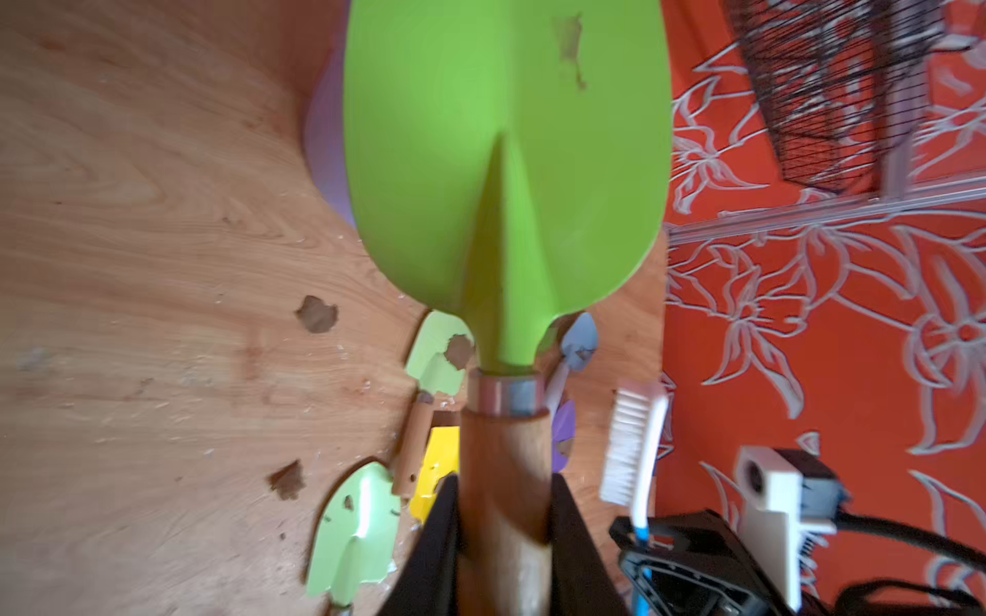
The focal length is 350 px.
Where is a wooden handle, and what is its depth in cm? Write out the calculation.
Pixel: (505, 445)
Edges: (459, 512), (548, 513)
Span in the image = √((548 − 459)² + (513 − 512)²) = 89 px
True span ≈ 1.9 cm
Distance from the camera = focal length × true span / span in the image = 350 × 1.9 / 89 = 7.5 cm
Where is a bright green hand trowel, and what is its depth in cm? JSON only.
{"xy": [361, 516], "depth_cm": 31.7}
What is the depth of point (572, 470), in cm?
54.5
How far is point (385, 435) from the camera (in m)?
0.339
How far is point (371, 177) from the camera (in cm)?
7.9
